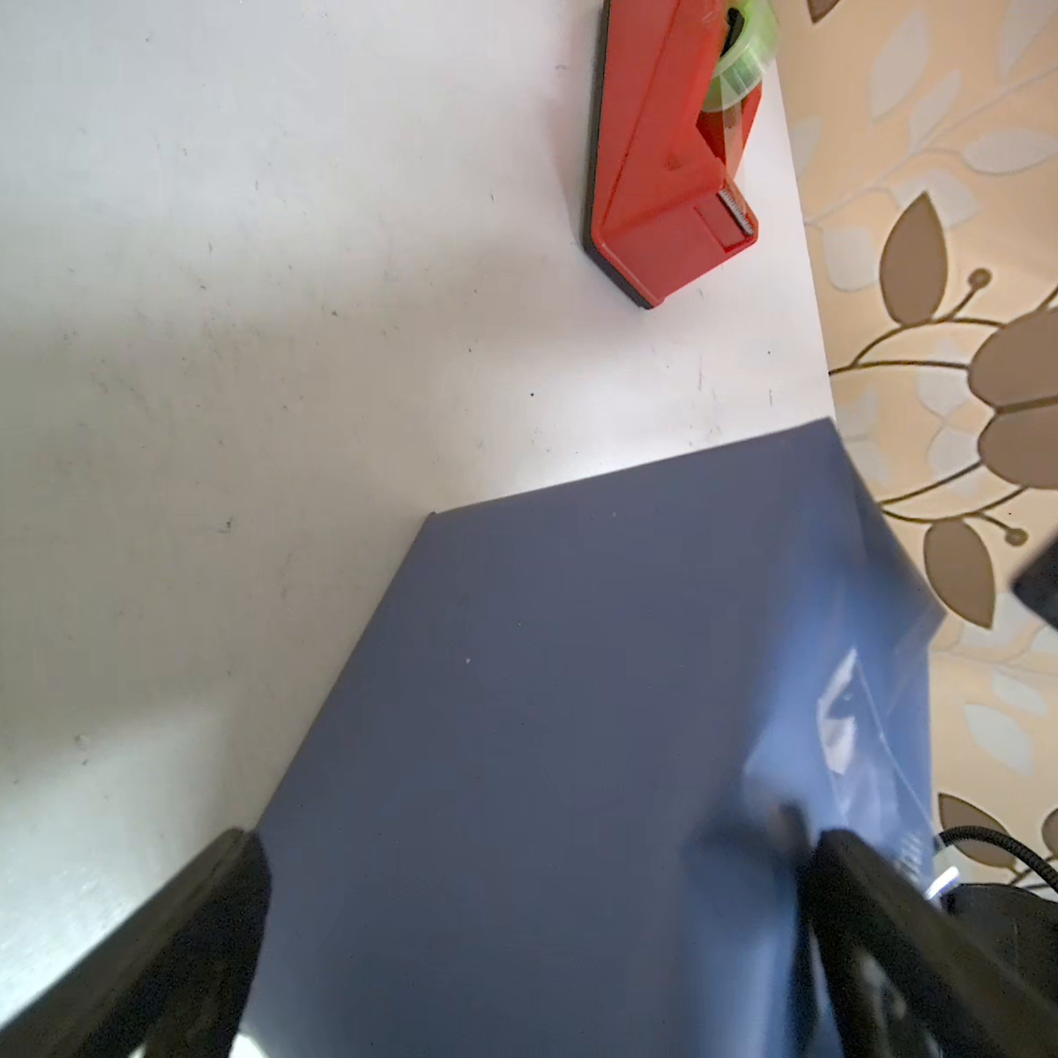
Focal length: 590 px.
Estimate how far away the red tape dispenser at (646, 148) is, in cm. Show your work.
True span ~ 7.3 cm
Opposite edges: (593, 143), (741, 157)
Span in pixels = sqrt((741 - 593)**2 + (157 - 143)**2) = 149 px
Distance = focal length * true span / span in pixels = 590 * 7.3 / 149 = 28.9 cm
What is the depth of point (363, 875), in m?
0.115
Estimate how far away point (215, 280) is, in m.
0.158
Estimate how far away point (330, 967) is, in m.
0.104
